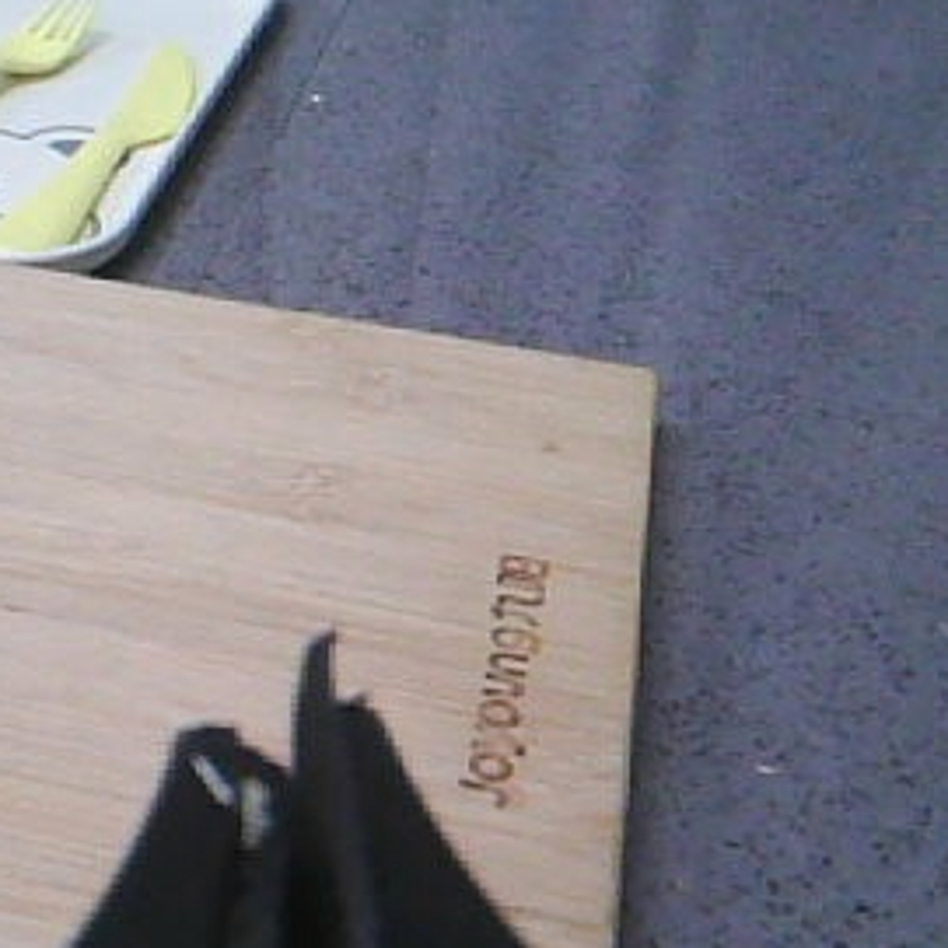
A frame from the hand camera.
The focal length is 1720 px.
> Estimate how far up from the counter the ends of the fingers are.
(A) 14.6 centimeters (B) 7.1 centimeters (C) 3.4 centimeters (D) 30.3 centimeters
(A) 14.6 centimeters
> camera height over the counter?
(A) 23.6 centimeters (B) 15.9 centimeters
(A) 23.6 centimeters
